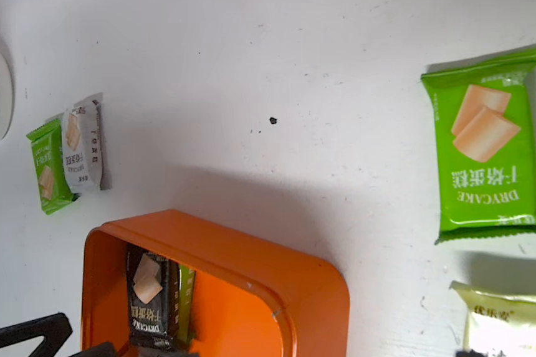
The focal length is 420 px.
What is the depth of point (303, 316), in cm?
21.0
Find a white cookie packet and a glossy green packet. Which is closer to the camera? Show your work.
White cookie packet: at (81, 118), depth ≈ 37.9 cm
Glossy green packet: at (477, 95), depth ≈ 19.2 cm
Comparison: 19.2 < 37.9
Closer: glossy green packet
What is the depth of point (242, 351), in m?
0.290
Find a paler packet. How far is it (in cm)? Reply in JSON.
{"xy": [518, 326], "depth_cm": 18.4}
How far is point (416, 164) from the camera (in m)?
0.223
